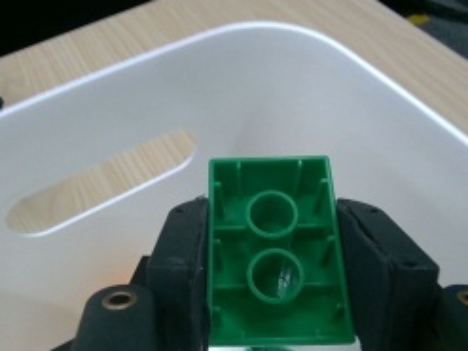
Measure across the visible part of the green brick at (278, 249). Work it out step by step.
Actual span ≈ 4.8 cm
Edges: (276, 157), (281, 345)
Apparent span = sqrt((281 - 276)^2 + (345 - 157)^2) = 188 px
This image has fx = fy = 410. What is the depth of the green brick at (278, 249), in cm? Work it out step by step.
Distance from the camera = focal length * actual span / apparent span = 410 * 4.8 / 188 = 10.5 cm
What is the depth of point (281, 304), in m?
0.090
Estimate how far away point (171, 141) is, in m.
0.319
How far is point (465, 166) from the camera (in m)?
0.120
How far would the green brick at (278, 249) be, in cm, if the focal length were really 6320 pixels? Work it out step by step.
Distance from the camera = focal length * actual span / apparent span = 6320 * 4.8 / 188 = 161.4 cm
